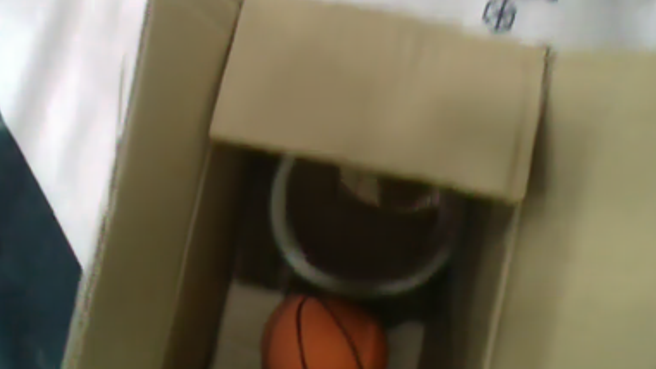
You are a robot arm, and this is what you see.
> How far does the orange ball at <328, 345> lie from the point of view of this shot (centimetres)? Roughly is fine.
About 34 cm.
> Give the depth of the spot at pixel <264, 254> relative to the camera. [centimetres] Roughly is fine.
About 40 cm.
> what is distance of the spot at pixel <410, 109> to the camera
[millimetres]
About 256 mm.
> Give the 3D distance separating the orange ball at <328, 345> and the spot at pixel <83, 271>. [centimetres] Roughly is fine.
About 15 cm.
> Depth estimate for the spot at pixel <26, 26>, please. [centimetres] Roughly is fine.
About 41 cm.
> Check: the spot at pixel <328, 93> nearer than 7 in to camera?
No.
